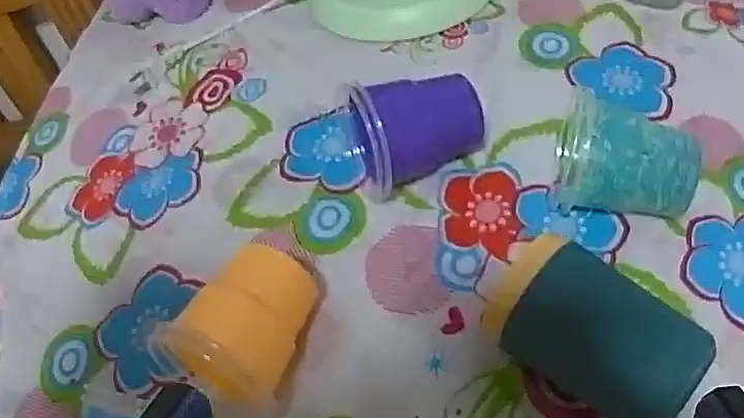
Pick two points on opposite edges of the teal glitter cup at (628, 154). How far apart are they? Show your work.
True size: about 5.9 cm
Edge pixels: (624, 212), (632, 112)
Size in the image = sqrt((632 - 624)^2 + (212 - 112)^2) = 100 px
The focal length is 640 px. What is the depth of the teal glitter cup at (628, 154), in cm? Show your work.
Depth = focal length * true size / size in the image = 640 * 5.9 / 100 = 37.8 cm
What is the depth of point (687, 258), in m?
0.369
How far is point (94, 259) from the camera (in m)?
0.411
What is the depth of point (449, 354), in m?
0.349
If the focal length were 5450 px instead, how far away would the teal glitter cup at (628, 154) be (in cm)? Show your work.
Depth = focal length * true size / size in the image = 5450 * 5.9 / 100 = 321.6 cm
